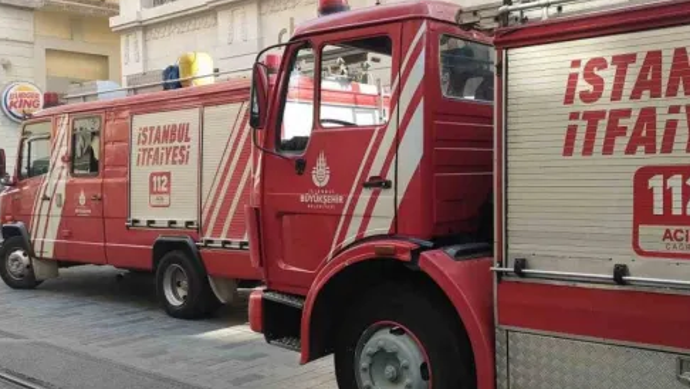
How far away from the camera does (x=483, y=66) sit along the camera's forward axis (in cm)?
492

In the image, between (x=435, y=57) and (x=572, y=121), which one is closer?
(x=572, y=121)

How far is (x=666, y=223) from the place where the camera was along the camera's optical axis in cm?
330

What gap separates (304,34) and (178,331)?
452 cm

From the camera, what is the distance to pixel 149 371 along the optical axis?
6.65 meters

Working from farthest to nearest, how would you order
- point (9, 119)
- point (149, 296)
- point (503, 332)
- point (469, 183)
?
point (9, 119) → point (149, 296) → point (469, 183) → point (503, 332)

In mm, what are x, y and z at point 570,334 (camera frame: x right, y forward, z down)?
(1101, 3621, 684)

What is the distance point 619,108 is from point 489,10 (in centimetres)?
112

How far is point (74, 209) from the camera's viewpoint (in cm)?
1038

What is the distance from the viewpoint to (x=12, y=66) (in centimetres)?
2615

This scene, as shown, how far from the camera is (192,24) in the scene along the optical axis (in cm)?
1826

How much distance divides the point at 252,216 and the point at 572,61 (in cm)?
262

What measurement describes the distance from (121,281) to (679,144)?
1047 cm

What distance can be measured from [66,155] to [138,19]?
989 centimetres

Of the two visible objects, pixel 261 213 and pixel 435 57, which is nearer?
pixel 435 57

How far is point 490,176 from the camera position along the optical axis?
4652 mm

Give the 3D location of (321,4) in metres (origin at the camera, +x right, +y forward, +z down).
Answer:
(-0.17, 5.37, -1.36)

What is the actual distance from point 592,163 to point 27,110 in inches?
989

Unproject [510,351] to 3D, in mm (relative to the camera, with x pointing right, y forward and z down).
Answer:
(861, 3865, 816)

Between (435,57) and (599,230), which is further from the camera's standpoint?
(435,57)

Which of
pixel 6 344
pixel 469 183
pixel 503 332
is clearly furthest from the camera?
pixel 6 344

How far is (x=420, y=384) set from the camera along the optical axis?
4277 mm

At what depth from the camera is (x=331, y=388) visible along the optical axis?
6.03m
